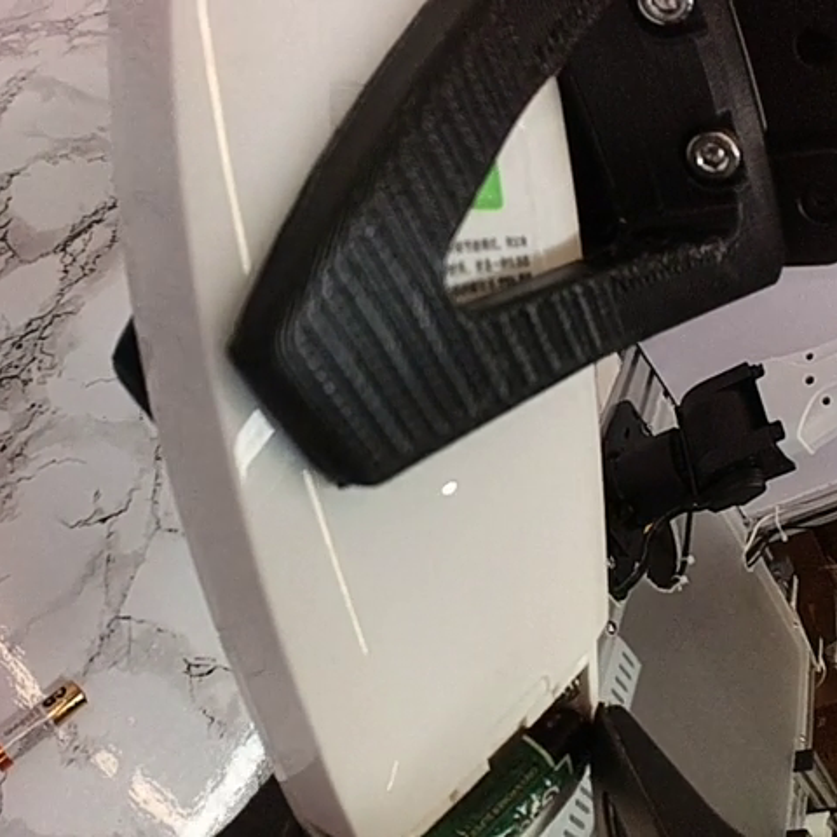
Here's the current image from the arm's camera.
Aligning the claw with the battery at pixel (35, 722) in the gripper's frame takes 14.9 cm left and 6.4 cm down.
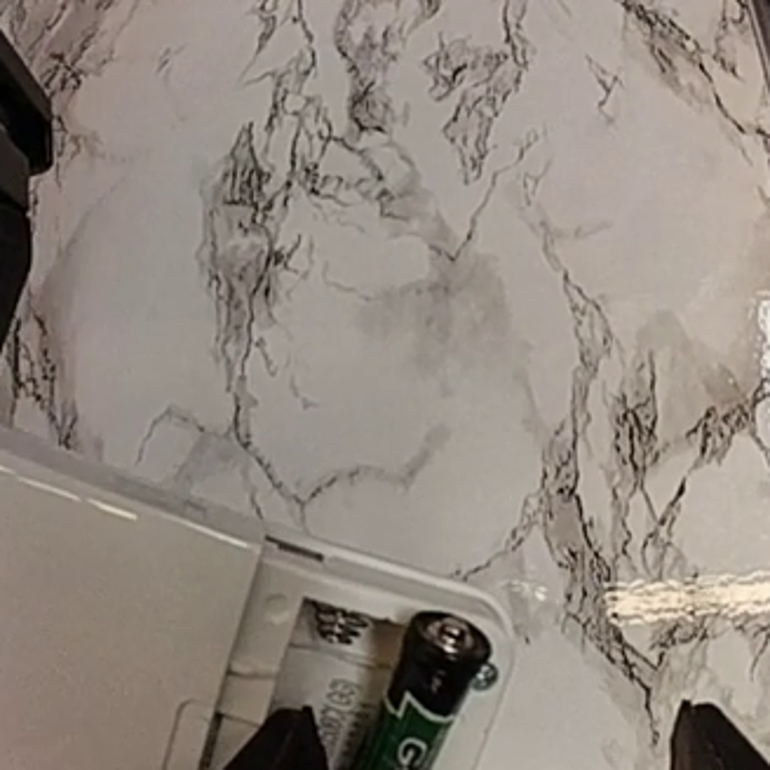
Aligning the claw with the battery in the gripper's frame takes 0.6 cm left and 2.0 cm up.
